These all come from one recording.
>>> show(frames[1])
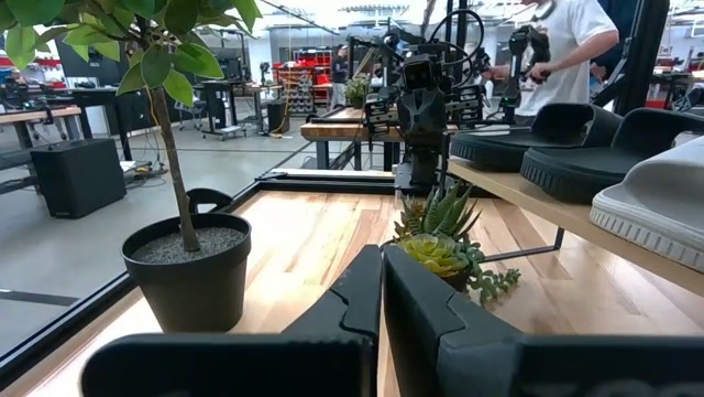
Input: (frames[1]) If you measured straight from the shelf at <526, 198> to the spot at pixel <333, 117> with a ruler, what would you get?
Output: Around 189.8 centimetres
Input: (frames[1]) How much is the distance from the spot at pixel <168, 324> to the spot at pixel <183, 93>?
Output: Around 21.9 centimetres
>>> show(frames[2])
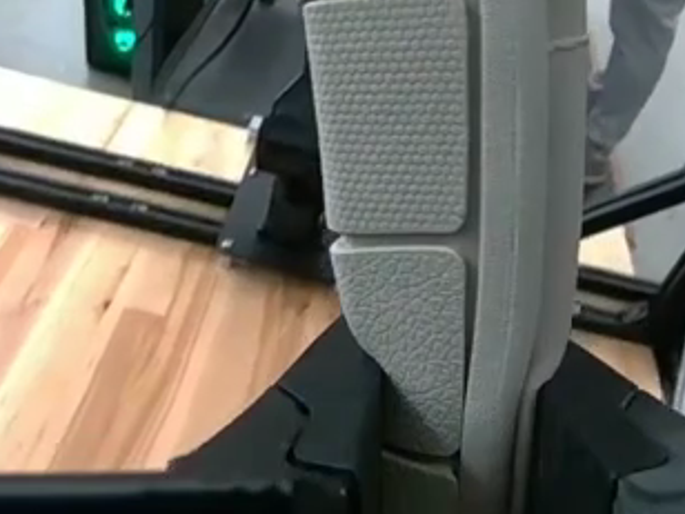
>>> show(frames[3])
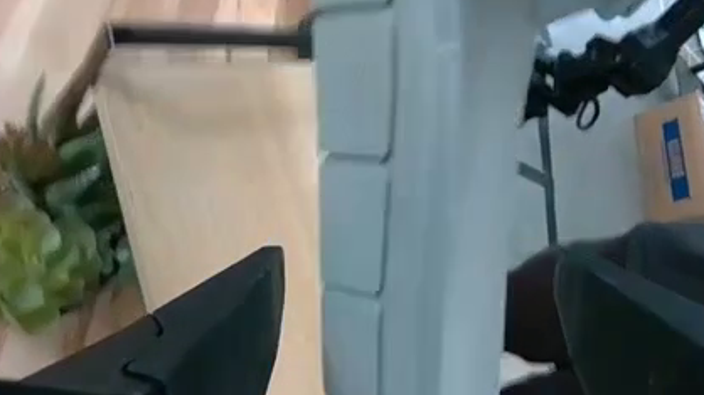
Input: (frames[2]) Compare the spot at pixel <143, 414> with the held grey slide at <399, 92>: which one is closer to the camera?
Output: The held grey slide at <399, 92>
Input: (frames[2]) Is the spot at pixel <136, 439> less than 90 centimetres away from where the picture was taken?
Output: Yes
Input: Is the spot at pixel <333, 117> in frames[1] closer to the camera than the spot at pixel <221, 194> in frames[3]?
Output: No
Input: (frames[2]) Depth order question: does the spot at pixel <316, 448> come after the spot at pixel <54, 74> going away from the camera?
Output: No
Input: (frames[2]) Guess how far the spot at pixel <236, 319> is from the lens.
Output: Around 62.4 centimetres
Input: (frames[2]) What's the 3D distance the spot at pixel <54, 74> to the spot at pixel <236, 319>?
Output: Around 187.1 centimetres
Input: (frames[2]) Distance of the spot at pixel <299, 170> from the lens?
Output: Around 61.0 centimetres
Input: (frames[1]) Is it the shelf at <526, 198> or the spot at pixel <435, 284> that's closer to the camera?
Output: The spot at pixel <435, 284>
